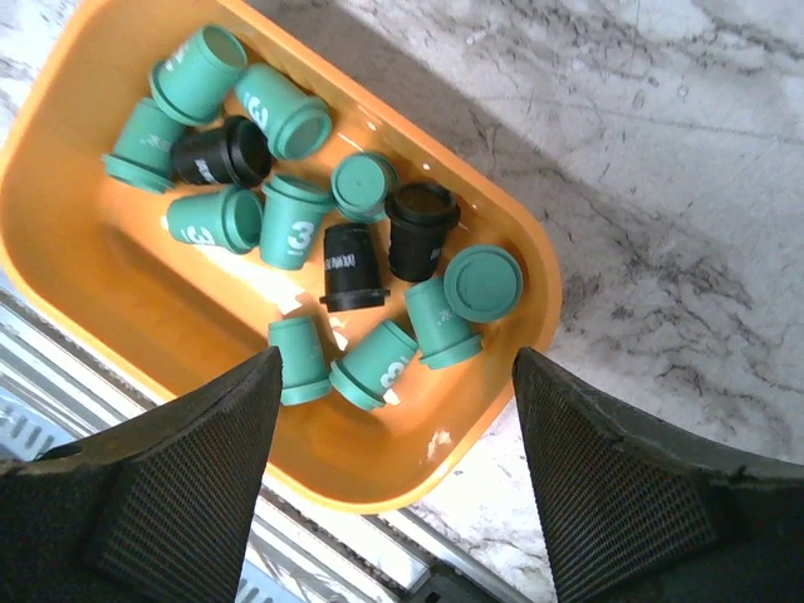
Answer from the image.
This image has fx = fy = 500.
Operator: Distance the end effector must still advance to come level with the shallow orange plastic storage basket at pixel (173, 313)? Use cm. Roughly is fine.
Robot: approximately 9 centimeters
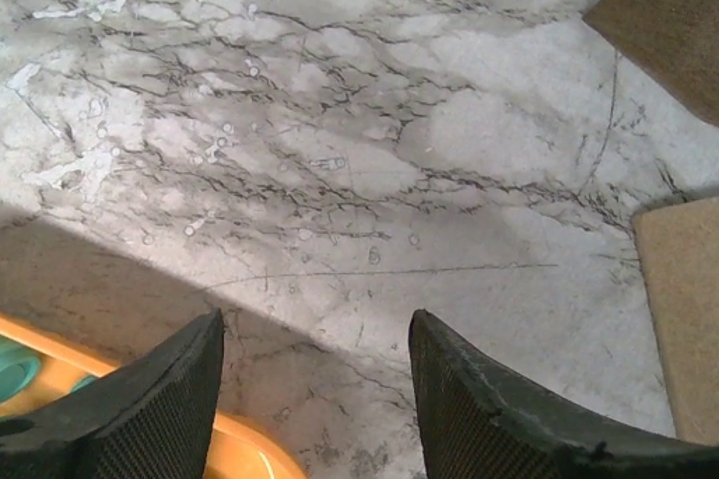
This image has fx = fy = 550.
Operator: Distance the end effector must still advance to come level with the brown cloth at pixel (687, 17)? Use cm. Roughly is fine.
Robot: approximately 14 centimeters
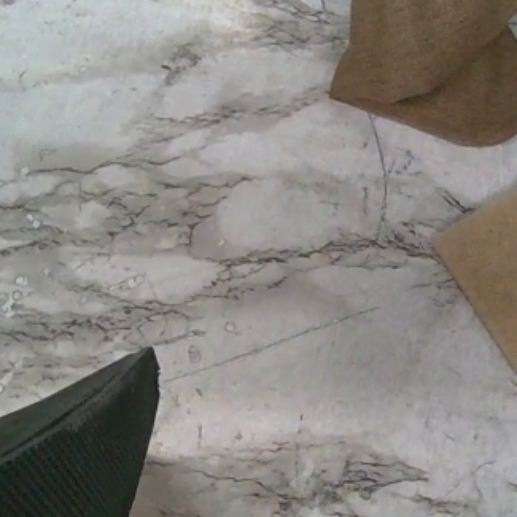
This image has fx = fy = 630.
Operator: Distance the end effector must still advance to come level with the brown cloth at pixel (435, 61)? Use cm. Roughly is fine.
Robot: approximately 19 centimeters
